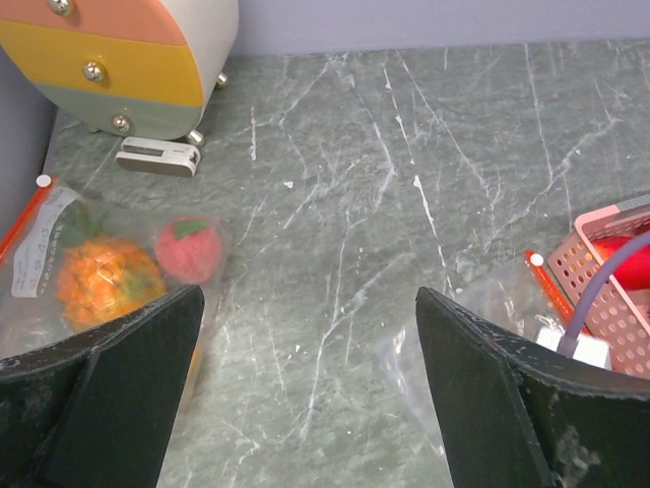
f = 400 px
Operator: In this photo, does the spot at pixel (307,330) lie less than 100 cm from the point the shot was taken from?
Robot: Yes
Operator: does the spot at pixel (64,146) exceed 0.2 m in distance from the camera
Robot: Yes
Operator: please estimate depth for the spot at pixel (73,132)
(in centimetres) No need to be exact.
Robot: 57
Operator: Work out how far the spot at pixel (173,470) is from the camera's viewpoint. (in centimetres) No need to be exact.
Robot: 38
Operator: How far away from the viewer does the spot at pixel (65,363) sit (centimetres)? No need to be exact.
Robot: 8
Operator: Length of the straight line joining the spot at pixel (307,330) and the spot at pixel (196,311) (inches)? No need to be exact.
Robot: 12
